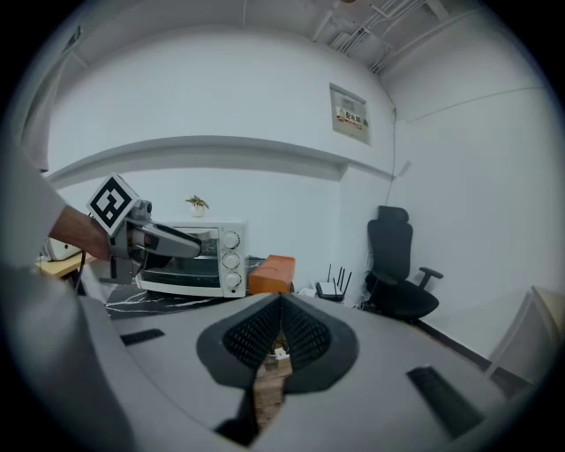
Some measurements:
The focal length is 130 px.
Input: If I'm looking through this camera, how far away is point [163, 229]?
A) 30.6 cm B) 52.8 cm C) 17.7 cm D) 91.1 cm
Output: C
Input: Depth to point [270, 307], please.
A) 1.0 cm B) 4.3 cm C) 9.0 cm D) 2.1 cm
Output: C
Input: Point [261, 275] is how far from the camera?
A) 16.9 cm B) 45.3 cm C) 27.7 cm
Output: B
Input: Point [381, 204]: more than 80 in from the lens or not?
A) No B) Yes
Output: A
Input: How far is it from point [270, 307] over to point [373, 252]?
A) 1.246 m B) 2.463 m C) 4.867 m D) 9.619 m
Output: A
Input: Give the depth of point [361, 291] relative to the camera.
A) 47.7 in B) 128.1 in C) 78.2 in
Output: A
